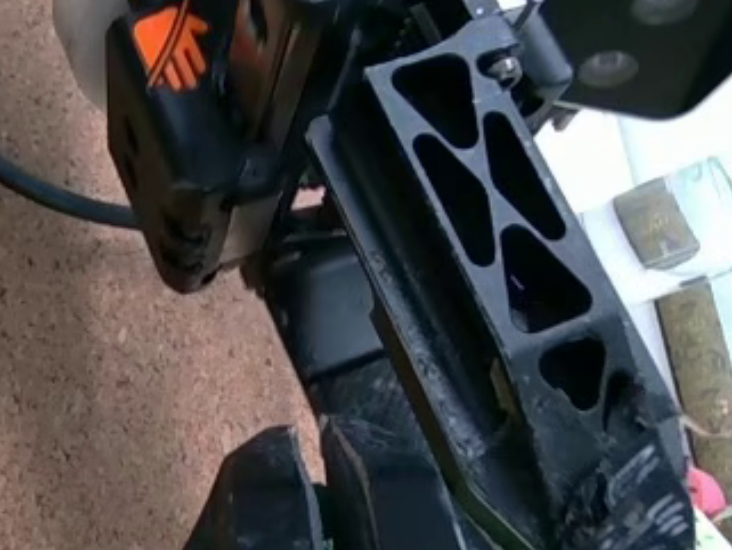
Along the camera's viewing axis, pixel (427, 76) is 11.5 cm out.
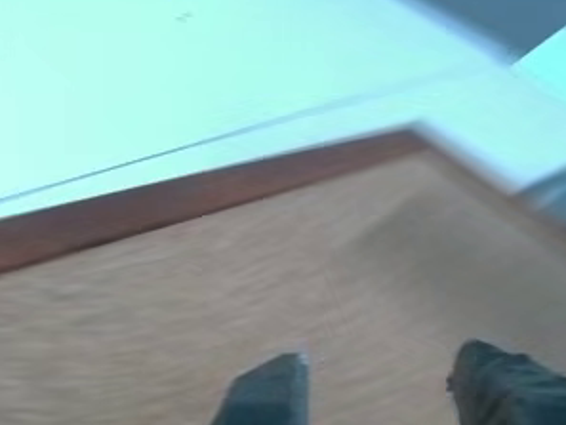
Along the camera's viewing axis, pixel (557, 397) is 7.5 cm out.
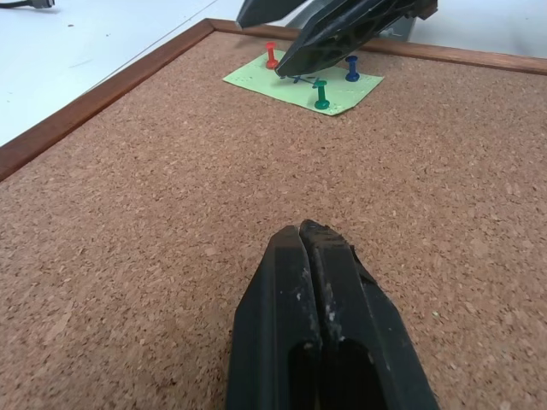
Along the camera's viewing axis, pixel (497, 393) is 7.8 cm out.
